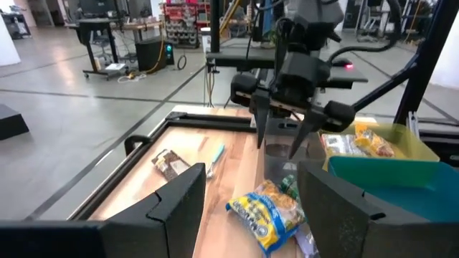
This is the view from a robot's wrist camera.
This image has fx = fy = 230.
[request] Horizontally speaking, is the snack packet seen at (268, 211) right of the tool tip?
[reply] yes
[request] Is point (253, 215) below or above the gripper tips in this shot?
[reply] below
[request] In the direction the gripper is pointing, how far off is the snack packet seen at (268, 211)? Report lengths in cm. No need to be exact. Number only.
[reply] 25
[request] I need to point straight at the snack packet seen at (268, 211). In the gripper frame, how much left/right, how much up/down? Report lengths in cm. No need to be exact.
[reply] 6 right; 23 down
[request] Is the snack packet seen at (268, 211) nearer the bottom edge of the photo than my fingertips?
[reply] yes
